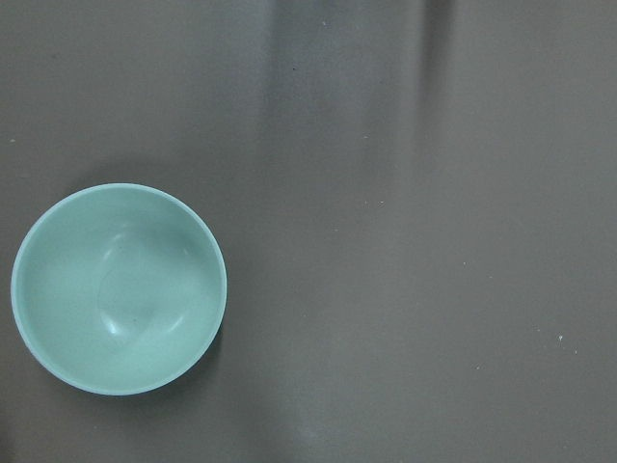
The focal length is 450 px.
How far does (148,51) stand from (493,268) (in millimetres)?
320

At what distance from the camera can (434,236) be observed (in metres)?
0.36

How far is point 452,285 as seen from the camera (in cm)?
35.6

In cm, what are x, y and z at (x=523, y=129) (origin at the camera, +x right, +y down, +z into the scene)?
(17.5, -8.2, 36.3)

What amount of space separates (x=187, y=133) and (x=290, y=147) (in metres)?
0.08

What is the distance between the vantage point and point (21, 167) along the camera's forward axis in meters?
0.34

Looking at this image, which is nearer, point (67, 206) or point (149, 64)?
point (67, 206)

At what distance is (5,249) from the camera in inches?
13.07

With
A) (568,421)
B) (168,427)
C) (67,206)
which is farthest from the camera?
(568,421)

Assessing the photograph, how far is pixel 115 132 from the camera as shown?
34.0 centimetres

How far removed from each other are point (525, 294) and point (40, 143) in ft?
1.30

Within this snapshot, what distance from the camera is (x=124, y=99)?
1.120 ft

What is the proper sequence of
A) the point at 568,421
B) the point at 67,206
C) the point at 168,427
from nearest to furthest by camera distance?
the point at 67,206 < the point at 168,427 < the point at 568,421

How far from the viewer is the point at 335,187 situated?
0.35 meters

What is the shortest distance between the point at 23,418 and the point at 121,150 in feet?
0.70

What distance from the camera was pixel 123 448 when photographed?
335mm

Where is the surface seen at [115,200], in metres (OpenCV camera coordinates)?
(-0.132, -0.020, 0.302)

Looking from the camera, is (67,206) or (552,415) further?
(552,415)

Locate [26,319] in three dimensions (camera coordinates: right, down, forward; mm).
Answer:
(-181, 57, 284)

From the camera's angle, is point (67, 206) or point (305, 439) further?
point (305, 439)

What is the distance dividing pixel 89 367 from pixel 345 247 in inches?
7.89

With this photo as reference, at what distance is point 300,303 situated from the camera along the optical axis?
0.35m

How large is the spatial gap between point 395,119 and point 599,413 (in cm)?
29.1
